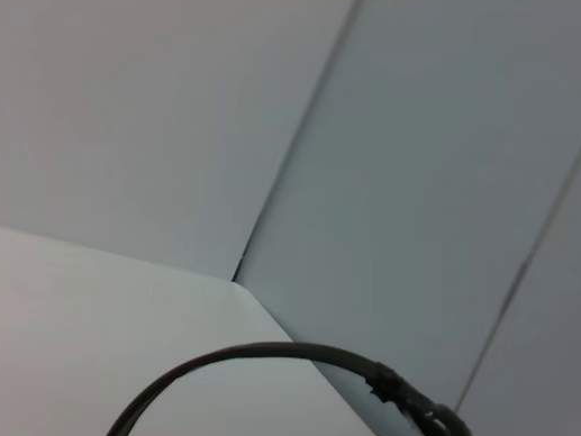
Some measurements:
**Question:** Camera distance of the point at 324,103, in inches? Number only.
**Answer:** 33.1

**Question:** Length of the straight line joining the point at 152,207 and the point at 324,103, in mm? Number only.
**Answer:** 244

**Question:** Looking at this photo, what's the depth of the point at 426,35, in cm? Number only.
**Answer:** 71.3

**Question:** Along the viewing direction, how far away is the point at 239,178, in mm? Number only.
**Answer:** 851

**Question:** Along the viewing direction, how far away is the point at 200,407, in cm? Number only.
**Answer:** 53.9

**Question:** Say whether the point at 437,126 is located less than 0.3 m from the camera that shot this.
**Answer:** no

